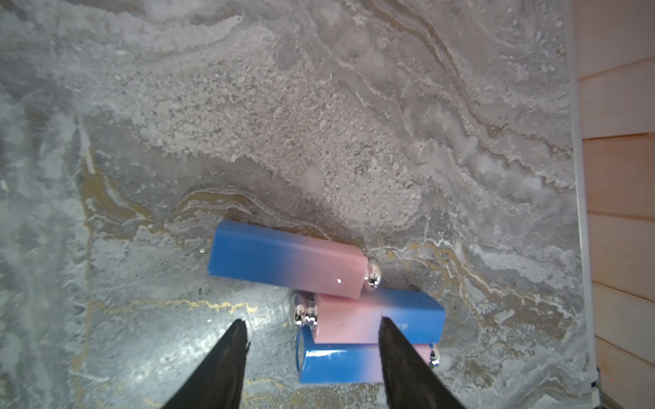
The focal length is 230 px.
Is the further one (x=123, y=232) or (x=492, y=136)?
(x=492, y=136)

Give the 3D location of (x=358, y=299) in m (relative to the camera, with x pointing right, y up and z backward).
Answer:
(0.021, -0.045, -0.113)

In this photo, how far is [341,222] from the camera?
12.4 cm

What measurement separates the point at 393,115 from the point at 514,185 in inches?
3.70

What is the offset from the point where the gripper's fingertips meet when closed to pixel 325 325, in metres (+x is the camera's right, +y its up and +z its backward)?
(0.004, -0.003, -0.012)

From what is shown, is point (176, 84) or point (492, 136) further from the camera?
point (492, 136)

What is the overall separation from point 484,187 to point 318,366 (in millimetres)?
134

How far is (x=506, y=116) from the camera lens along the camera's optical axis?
0.14 meters

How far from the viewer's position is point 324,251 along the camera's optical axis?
10.4 cm

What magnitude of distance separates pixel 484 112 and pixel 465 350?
5.67 inches

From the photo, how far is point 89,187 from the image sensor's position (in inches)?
3.87

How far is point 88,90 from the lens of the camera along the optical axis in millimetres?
94

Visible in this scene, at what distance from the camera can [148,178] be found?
102 mm

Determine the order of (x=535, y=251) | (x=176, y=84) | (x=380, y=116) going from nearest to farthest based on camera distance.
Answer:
1. (x=176, y=84)
2. (x=380, y=116)
3. (x=535, y=251)

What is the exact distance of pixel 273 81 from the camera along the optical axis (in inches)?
4.22

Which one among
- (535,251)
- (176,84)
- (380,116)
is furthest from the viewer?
(535,251)

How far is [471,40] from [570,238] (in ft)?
0.48

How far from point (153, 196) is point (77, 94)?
0.05m

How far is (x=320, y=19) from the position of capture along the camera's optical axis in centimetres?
10.8

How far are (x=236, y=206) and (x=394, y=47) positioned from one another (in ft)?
0.36

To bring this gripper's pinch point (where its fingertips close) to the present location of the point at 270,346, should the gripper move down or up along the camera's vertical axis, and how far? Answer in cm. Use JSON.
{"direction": "down", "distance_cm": 2.3}

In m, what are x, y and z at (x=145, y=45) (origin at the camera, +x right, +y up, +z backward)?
(-0.071, 0.061, -0.095)

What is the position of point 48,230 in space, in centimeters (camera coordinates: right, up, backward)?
(-11.4, -1.2, -9.7)

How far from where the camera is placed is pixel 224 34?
0.330 feet

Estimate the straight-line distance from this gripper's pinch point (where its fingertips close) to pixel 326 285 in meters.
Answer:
0.02

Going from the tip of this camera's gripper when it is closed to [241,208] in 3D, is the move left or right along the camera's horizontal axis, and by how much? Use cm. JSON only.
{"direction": "left", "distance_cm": 3.6}

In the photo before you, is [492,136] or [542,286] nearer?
[492,136]
